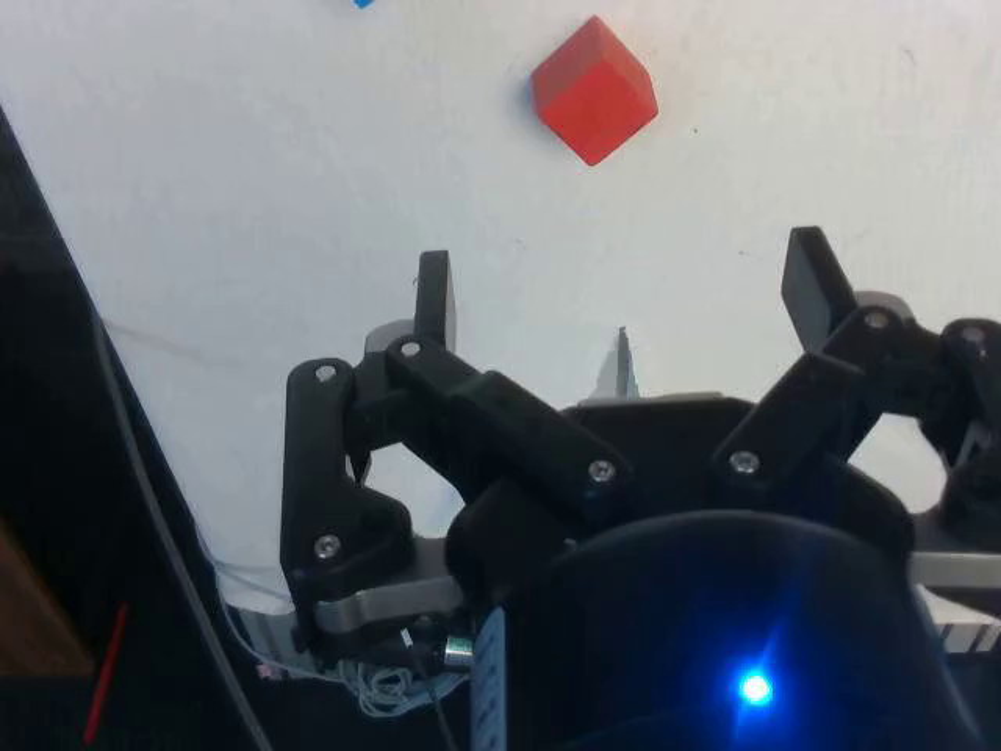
Before I do anything, I need to know how wide the red cube located at (591, 89) is.
Options: 5.2 inches | 2.5 inches | 1.2 inches

2.5 inches

Give me the depth of the red cube located at (591, 89).
Options: 20.2 inches | 37.5 inches

20.2 inches

